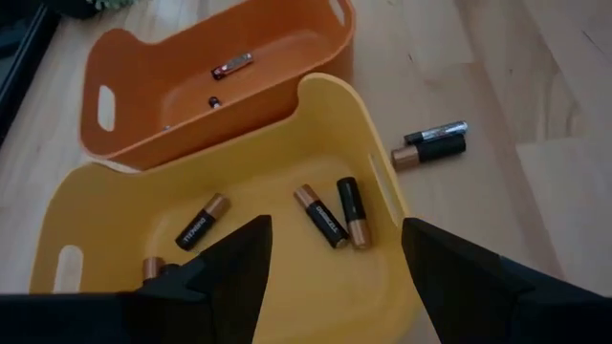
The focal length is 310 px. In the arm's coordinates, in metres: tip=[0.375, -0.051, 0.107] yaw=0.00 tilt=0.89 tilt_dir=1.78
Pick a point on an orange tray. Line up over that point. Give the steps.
Orange tray: at (144, 106)
Spot straight below the gripper: (364, 282)
Error right in the image: about -0.187 m
Error up in the image: about 0.160 m
Image right, in the arm's axes = (cos(yaw), sin(yaw)) = (cos(0.00), sin(0.00)) = (1.000, 0.000)
Image up, in the arm's axes = (-sin(yaw), cos(yaw)) = (0.000, 1.000)
Move = error right * image right + error up * image up = -0.187 * (1.000, 0.000) + 0.160 * (0.000, 1.000) = (-0.187, 0.160) m
Goal = tip + move = (0.375, -0.051) + (-0.187, 0.160) = (0.188, 0.109) m
Length of the move = sqrt((-0.187)^2 + 0.160^2) = 0.246 m
Lined up already (within 0.02 m)? 0.246 >= 0.02, so no
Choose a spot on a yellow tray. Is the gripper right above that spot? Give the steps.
Yellow tray: at (288, 125)
Spot straight below the gripper: (364, 282)
Error right in the image: about -0.038 m
Error up in the image: about 0.094 m
Image right, in the arm's axes = (cos(yaw), sin(yaw)) = (cos(0.00), sin(0.00)) = (1.000, 0.000)
Image up, in the arm's axes = (-sin(yaw), cos(yaw)) = (0.000, 1.000)
Move = error right * image right + error up * image up = -0.038 * (1.000, 0.000) + 0.094 * (0.000, 1.000) = (-0.038, 0.094) m
Goal = tip + move = (0.375, -0.051) + (-0.038, 0.094) = (0.337, 0.043) m
Length of the move = sqrt((-0.038)^2 + 0.094^2) = 0.101 m
Lined up (within 0.02 m)? 0.101 >= 0.02, so no
